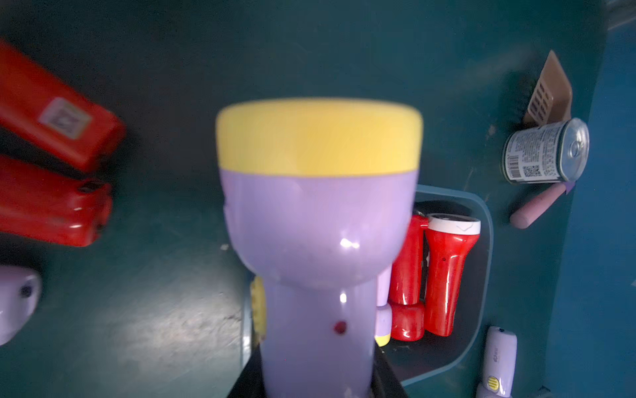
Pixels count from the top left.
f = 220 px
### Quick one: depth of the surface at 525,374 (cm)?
43.5 centimetres

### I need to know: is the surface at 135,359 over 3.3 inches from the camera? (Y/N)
Y

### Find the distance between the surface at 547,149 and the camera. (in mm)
284 millimetres

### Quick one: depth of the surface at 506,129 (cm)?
32.2 centimetres

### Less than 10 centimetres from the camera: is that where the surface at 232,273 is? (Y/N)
N

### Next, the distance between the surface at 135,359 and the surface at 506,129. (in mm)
493 millimetres

